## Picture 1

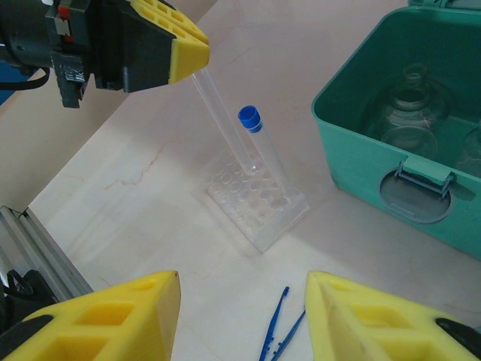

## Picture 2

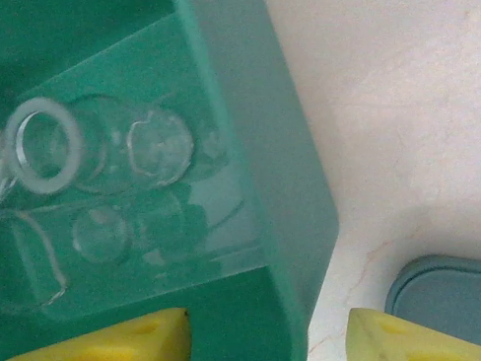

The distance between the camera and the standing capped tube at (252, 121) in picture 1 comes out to 22.6 centimeters.
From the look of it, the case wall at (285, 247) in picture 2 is 8.0 centimeters from the camera.
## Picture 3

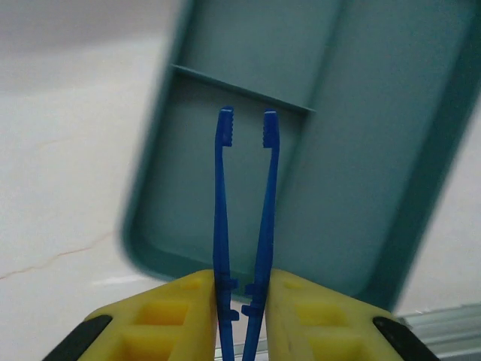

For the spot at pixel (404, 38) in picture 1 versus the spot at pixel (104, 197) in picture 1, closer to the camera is the spot at pixel (404, 38) in picture 1.
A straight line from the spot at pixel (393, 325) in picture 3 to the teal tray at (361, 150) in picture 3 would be 12.8 centimeters long.
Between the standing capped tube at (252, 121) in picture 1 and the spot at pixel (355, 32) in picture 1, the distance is 35.9 centimeters.
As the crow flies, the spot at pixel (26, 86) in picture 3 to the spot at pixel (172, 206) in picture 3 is 10.6 centimeters.
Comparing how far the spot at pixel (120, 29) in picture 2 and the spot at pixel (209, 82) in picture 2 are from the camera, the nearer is the spot at pixel (209, 82) in picture 2.
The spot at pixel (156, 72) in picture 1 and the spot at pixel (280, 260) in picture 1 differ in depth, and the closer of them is the spot at pixel (156, 72) in picture 1.
